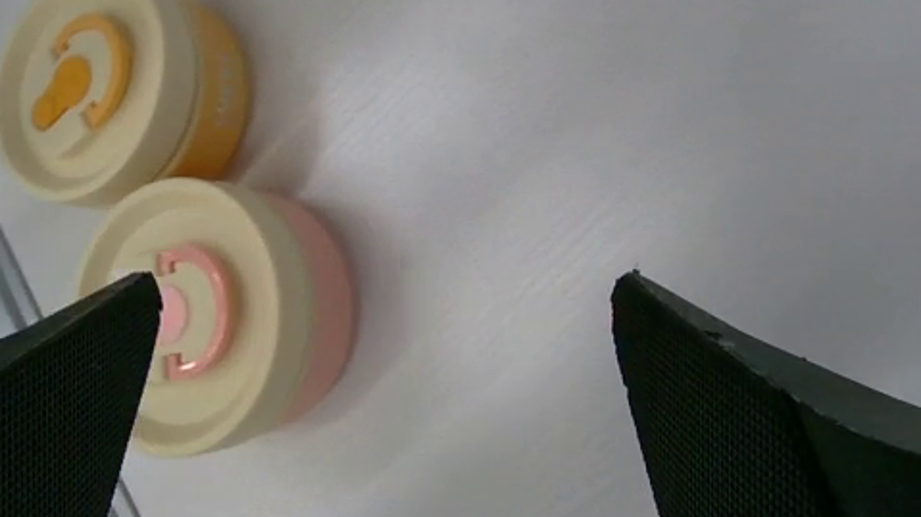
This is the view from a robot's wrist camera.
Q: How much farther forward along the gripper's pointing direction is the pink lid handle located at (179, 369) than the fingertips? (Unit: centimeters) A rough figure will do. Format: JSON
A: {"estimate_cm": 6}
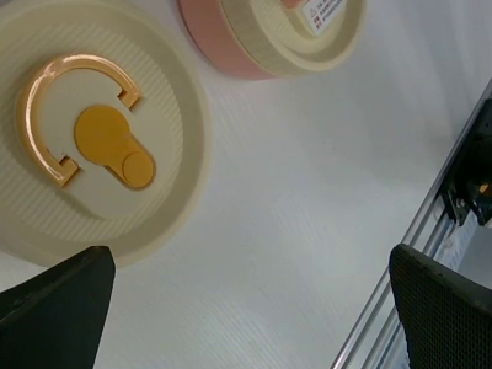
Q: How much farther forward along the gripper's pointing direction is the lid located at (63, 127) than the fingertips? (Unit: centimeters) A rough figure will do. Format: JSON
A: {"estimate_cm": 6}
